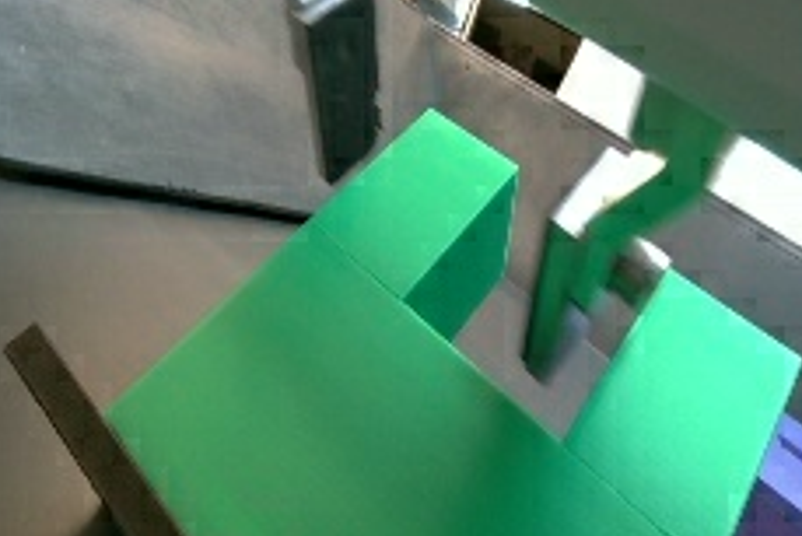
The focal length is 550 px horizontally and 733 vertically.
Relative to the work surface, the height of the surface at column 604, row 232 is 0.093 meters.
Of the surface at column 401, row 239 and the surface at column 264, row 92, the surface at column 401, row 239 is higher.
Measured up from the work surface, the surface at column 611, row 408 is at 0.071 meters.
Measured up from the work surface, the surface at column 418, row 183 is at 0.080 meters.
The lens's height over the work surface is 0.097 meters.
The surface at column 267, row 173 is 0.019 meters above the work surface.
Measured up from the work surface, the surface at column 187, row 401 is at 0.035 meters.
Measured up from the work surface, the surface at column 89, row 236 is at 0.000 meters.
